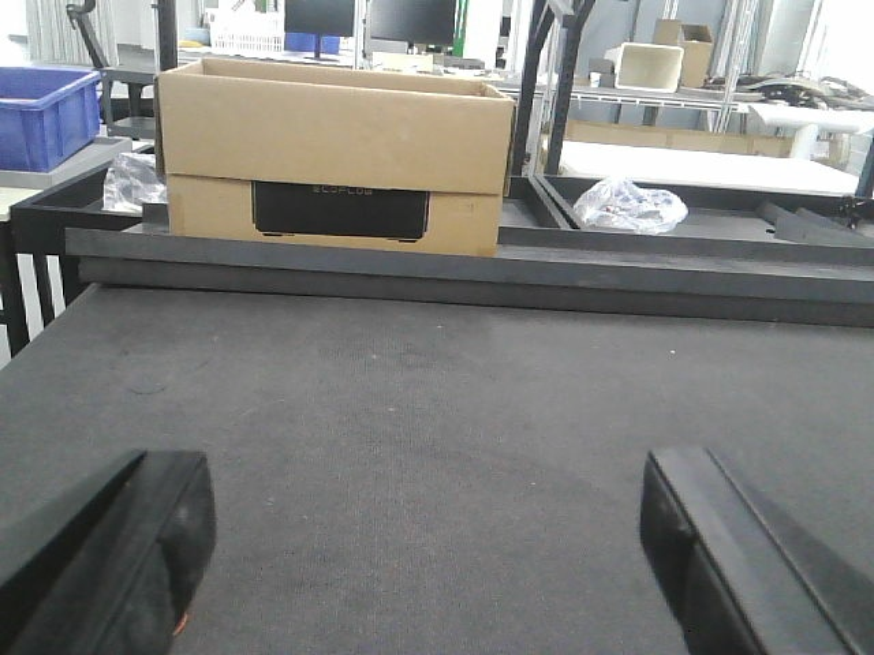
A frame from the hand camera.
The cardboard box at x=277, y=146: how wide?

0.446 m

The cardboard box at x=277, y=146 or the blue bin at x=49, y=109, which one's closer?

the cardboard box

